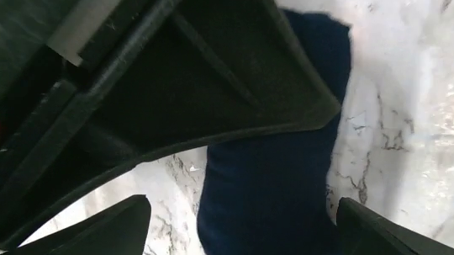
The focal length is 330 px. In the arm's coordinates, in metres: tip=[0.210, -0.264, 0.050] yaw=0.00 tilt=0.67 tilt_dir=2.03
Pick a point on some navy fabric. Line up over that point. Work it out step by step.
Navy fabric: pixel (267, 232)
Where the gripper would land: (237, 206)
Offset right in the image ≈ 0.019 m
Offset up in the image ≈ -0.002 m
Image right, in the arm's axes = (cos(yaw), sin(yaw)) = (cos(0.00), sin(0.00)) = (1.000, 0.000)
Image up, in the arm's axes = (-sin(yaw), cos(yaw)) = (0.000, 1.000)
Move = offset right × image right + offset up × image up = 0.019 × (1.000, 0.000) + (-0.002) × (0.000, 1.000) = (0.019, -0.002) m
New position = tip + move = (0.210, -0.264) + (0.019, -0.002) = (0.229, -0.266) m
Distance to move = √(0.019² + (-0.002)²) = 0.019 m
Lined up to begin with (within 0.02 m)? 0.019 < 0.02, so yes
